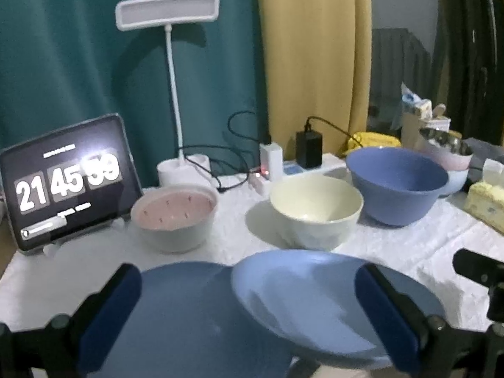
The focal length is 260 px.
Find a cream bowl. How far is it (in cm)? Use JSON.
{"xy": [314, 213], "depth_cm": 37.5}
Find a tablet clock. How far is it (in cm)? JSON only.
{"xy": [68, 185], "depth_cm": 35.3}
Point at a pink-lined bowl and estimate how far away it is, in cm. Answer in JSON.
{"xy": [176, 217], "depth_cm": 39.1}
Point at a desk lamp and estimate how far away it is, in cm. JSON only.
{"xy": [168, 18], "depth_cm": 30.4}
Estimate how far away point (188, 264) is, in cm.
27.6
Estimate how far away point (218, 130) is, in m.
0.48
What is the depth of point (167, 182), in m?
0.42
